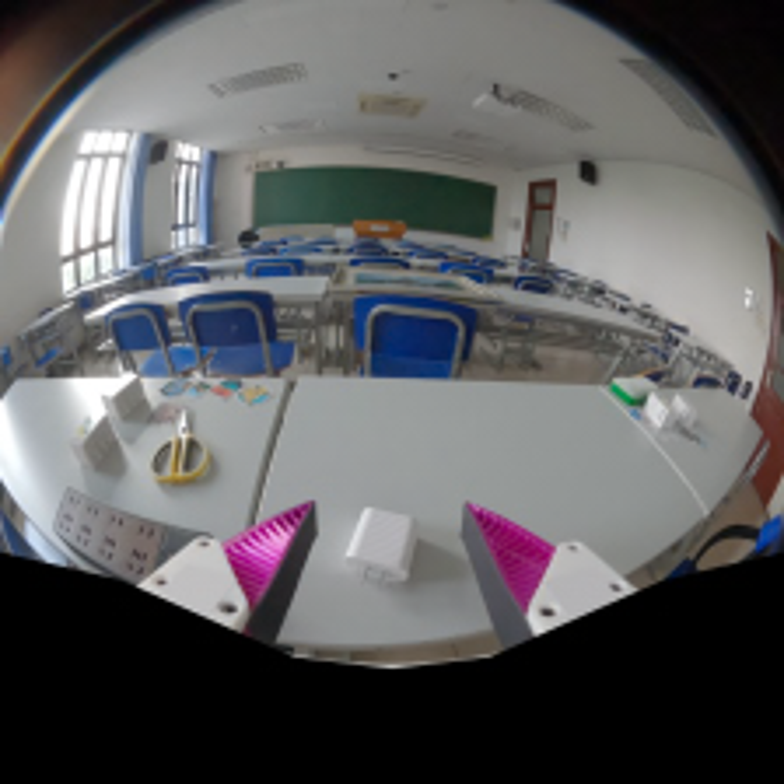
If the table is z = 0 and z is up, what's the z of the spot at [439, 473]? About 0.0 inches.
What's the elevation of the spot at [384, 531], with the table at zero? About 1.0 inches.
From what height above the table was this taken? About 9.4 inches.
